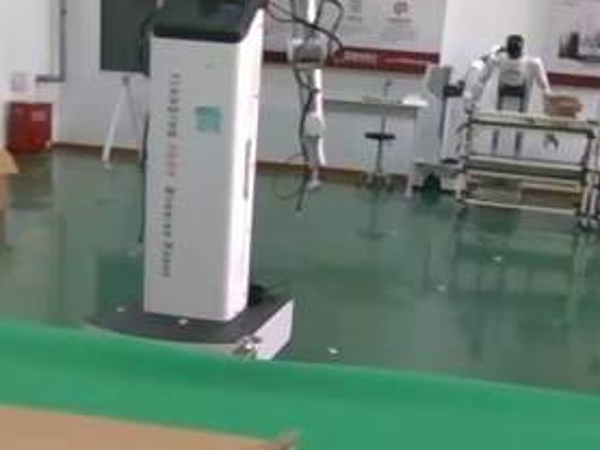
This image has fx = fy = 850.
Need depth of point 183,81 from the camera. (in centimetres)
I'd say 253 cm.
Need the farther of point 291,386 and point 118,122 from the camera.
Point 118,122 sits farther back.
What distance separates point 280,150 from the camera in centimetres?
It's about 654 cm away.
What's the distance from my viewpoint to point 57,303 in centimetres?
It's about 367 cm away.
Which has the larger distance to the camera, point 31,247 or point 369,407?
It's point 31,247.
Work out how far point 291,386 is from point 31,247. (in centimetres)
Somewhere around 405 cm.
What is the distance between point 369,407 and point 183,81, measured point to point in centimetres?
Around 194 cm.
